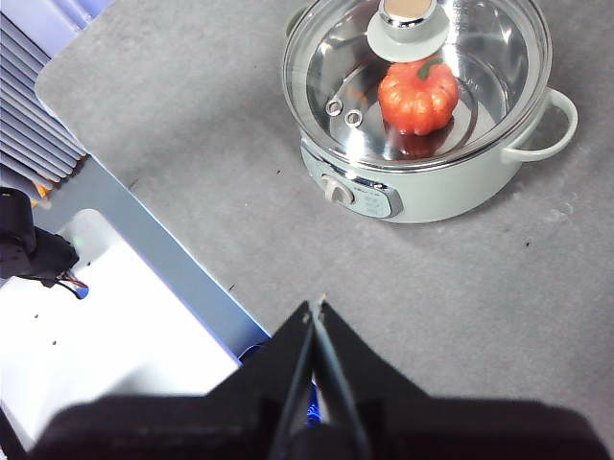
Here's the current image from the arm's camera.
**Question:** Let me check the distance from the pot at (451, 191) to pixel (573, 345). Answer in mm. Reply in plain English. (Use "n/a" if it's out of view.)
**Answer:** That's roughly 186 millimeters.

